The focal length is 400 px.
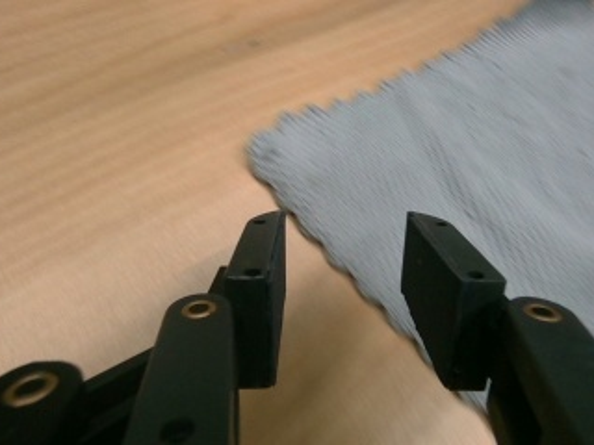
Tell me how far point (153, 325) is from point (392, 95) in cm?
13.1

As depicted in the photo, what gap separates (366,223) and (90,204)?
0.296ft

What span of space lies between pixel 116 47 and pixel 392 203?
0.420ft

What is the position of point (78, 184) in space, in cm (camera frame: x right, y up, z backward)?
(-7.1, 1.2, -13.2)

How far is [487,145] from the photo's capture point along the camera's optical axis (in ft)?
0.547

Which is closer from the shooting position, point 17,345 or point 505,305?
point 505,305

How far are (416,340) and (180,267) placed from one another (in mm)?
75

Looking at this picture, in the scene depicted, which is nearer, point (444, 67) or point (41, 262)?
point (41, 262)

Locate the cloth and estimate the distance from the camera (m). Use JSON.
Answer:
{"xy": [515, 156], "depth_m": 0.166}

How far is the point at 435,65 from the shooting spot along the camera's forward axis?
7.39 inches

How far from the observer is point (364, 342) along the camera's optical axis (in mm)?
122

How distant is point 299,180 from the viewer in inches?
5.63

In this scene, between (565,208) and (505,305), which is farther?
(565,208)

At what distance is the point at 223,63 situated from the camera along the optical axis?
17.0 centimetres

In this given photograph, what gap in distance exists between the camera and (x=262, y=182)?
0.465ft

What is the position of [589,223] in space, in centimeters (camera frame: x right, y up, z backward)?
(11.5, 0.0, -15.4)

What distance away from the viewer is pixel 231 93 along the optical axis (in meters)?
0.161

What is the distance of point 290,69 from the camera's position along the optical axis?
174 mm
